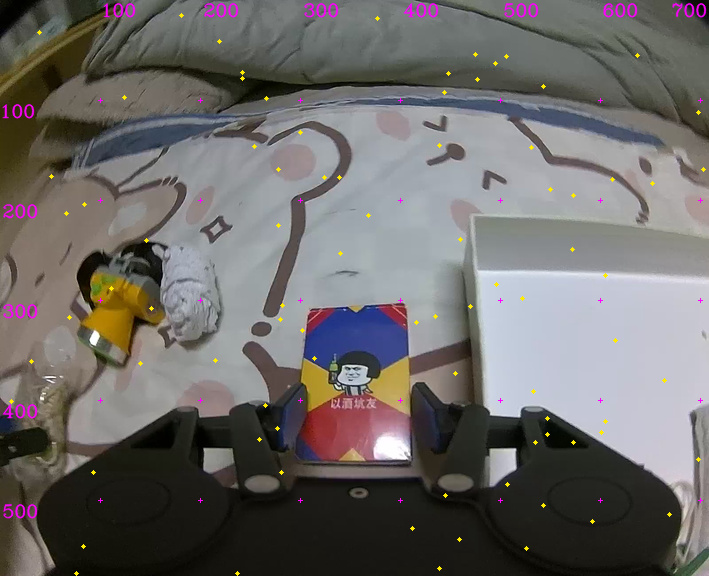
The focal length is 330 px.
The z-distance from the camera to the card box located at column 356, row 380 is 17.1 cm.
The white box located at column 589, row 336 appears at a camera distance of 17.8 cm.
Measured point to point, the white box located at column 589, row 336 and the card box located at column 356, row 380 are 15.2 cm apart.
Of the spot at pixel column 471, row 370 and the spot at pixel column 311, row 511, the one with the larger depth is the spot at pixel column 471, row 370.
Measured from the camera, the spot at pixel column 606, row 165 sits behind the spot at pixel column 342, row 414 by 9.2 cm.
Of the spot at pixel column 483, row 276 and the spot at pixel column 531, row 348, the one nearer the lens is the spot at pixel column 531, row 348.
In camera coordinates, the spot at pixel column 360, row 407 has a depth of 16.4 cm.
